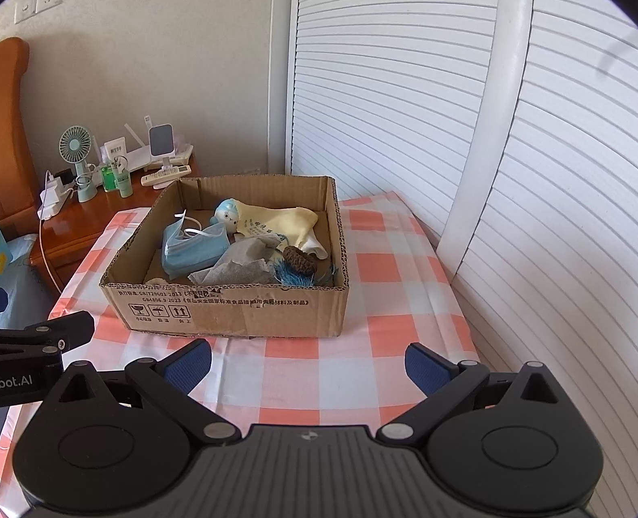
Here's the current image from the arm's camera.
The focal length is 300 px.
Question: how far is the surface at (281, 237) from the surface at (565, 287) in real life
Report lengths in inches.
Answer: About 14.2 inches.

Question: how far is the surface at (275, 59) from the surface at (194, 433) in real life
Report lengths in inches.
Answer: About 40.4 inches.

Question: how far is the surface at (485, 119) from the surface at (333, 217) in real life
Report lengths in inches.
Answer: About 9.5 inches.

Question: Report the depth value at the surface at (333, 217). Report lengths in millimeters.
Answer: Close to 393 millimeters.

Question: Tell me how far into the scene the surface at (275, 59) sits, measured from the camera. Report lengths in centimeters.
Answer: Around 81.4 centimeters.

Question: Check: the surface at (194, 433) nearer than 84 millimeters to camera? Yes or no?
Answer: yes

